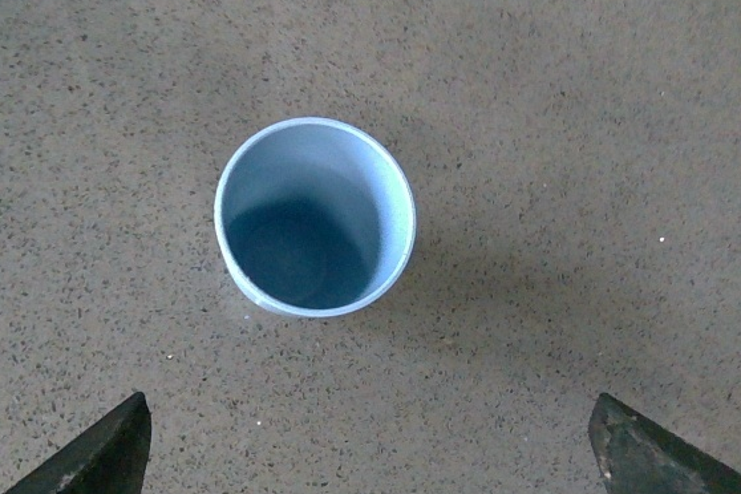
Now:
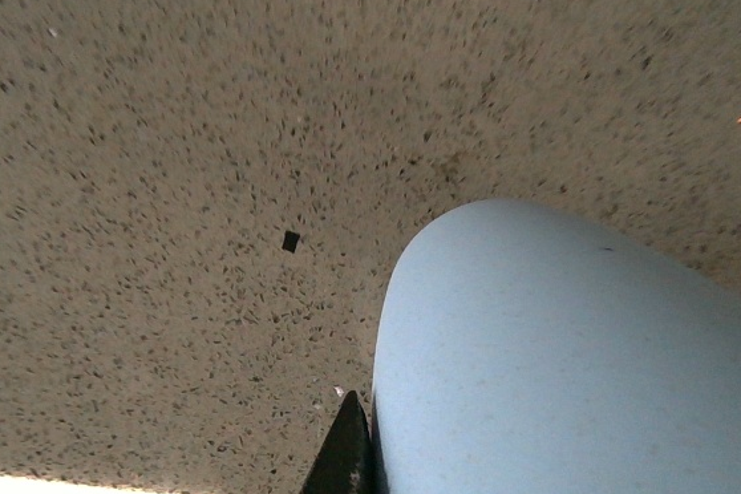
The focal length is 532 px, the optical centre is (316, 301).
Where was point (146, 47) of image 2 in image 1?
[173, 89]
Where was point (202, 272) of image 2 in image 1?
[180, 232]
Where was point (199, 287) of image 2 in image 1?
[177, 241]
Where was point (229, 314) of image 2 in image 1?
[193, 262]
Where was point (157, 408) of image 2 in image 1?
[127, 319]
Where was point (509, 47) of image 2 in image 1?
[389, 141]
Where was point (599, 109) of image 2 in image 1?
[435, 186]
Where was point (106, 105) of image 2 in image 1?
[138, 116]
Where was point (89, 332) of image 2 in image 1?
[89, 257]
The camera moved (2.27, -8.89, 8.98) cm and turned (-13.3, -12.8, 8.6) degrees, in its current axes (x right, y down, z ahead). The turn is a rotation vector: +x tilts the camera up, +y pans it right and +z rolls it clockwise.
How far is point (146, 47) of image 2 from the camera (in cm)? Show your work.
Match in image 1: (173, 89)
Lens distortion: small
Without the rotation = (173, 89) rotated by (13.3, 12.8, -8.6) degrees = (244, -40)
Parallax in x = 244 - 146 = 98 px
Pixels from centre = 244 - 316 = -72 px
Depth = (focal length * move right - pixels from centre * move ahead) / parallax = (532 * 2.27 - (-72) * 8.98) / 98 = (1207.64 - (-646.56)) / 98 = 1854.2 / 98 = 18.9 cm
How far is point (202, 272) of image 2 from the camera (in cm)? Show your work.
Match in image 1: (180, 232)
Lens distortion: small
Without the rotation = (180, 232) rotated by (13.3, 12.8, -8.6) degrees = (279, 118)
Parallax in y = 118 - 272 = -154 px
Pixels from centre = 118 - 301 = -183 px
Depth = (focal length * move down - pixels from centre * move ahead) / parallax = (532 * (-8.89) - (-183) * 8.98) / (-154) = (-4729.48 - (-1643.34)) / (-154) = -3086.14 / (-154) = 20.0 cm
